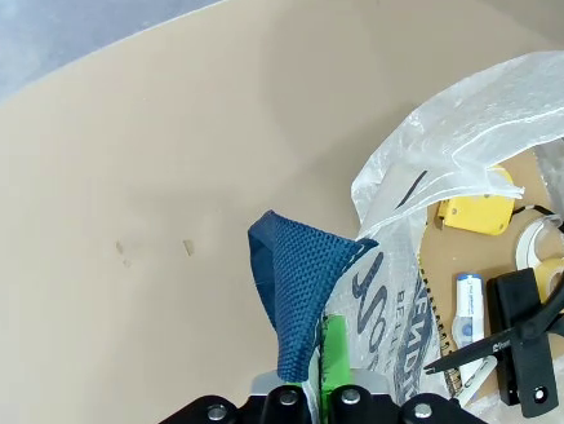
- closer to viewer point (x=267, y=126) vs point (x=500, y=340): Point (x=500, y=340)
- point (x=142, y=138) observed depth: 15 inches
- larger camera distance point (x=266, y=36) or point (x=442, y=260): Point (x=266, y=36)
